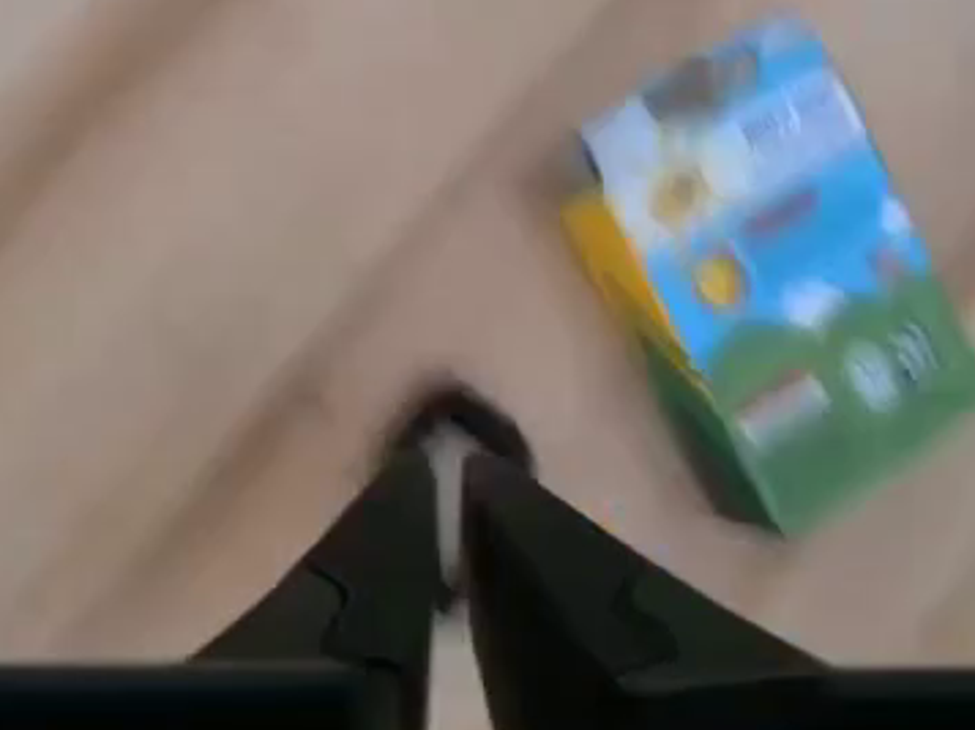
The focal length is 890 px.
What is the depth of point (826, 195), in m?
0.215
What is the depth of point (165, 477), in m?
0.208
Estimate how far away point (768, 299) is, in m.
0.211
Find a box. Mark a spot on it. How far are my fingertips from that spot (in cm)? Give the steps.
Where the fingertips would meet: at (452, 499), depth ~ 11.0 cm
Box: at (736, 217), depth ~ 21.0 cm
Forward = object depth - fingertip depth = 21.0 - 11.0 = 10.0 cm
Right of the fingertips ~ 7.7 cm
Down from the fingertips ~ -4.9 cm
Straight-line distance = sqrt(forward**2 + right**2 + down**2) = sqrt(10.0**2 + 7.7**2 + (-4.9)**2) = 13.5 cm
